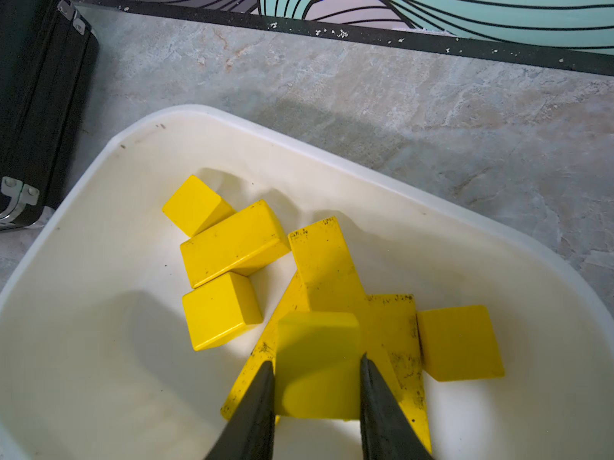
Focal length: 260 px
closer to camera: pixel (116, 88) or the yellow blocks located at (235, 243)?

the yellow blocks located at (235, 243)

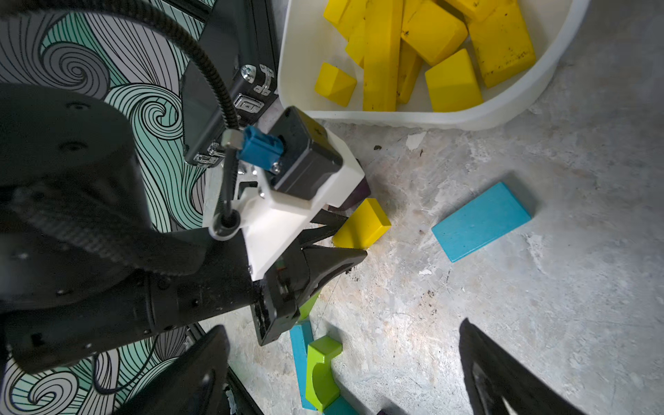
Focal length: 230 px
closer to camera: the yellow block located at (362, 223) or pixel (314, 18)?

the yellow block located at (362, 223)

